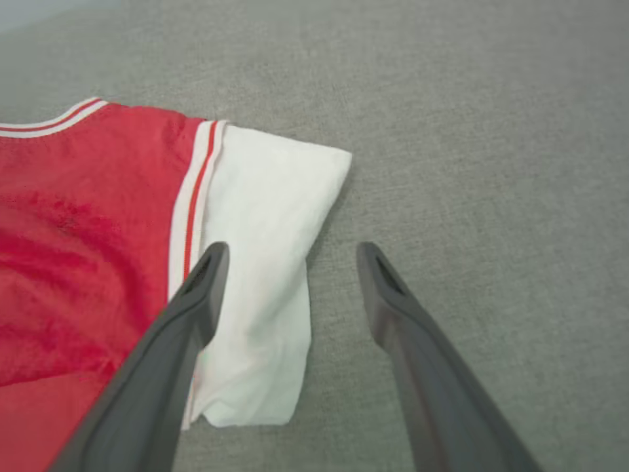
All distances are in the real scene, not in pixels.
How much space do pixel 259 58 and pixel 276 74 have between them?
2.2 centimetres

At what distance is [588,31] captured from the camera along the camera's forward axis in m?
0.206

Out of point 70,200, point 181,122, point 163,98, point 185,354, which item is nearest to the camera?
point 185,354

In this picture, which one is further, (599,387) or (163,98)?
(163,98)

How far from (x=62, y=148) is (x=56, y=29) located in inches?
7.93

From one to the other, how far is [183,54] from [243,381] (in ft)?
0.749

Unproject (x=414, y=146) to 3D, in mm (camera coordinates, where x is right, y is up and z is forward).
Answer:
(54, 49, 179)

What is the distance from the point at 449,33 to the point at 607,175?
0.127 metres

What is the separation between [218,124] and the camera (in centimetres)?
17.8

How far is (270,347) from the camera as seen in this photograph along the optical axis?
0.139m

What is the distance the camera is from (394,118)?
0.187 m

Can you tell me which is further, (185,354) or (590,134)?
(590,134)

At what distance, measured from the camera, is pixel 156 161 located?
0.172 metres

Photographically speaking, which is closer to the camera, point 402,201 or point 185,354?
point 185,354

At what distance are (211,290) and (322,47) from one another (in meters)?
0.196

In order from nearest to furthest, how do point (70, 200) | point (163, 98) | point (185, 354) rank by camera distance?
1. point (185, 354)
2. point (70, 200)
3. point (163, 98)

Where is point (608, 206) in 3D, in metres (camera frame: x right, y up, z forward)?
(0.141, 0.014, 0.160)

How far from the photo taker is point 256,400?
0.133 meters

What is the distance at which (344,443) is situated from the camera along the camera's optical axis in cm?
13.5

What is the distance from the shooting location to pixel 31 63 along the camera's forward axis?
254 mm

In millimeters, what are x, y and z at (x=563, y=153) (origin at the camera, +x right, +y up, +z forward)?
(129, 43, 172)

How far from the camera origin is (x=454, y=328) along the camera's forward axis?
0.480 ft

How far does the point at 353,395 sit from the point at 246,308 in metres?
0.060
